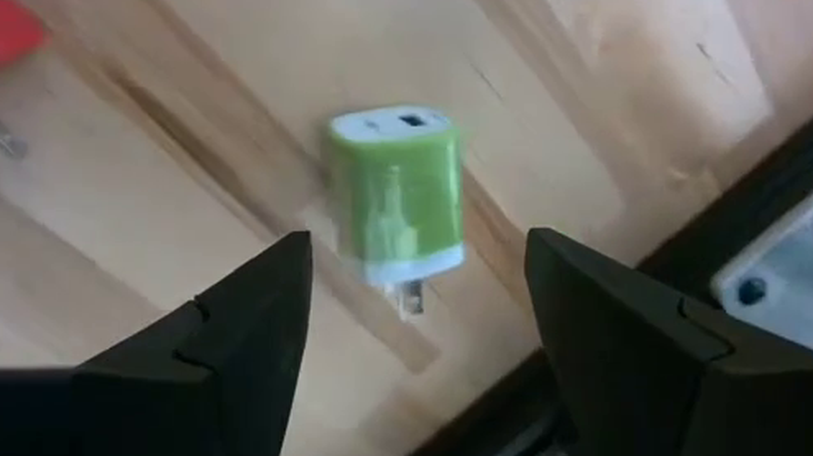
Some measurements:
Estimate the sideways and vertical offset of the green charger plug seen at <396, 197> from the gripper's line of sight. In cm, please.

0.7 centimetres to the left and 0.7 centimetres up, roughly.

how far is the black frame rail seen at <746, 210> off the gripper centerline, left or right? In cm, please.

10.5 centimetres to the right, approximately.

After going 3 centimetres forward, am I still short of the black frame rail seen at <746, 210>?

yes

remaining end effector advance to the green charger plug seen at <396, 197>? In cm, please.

1.6 centimetres from the fingertips.

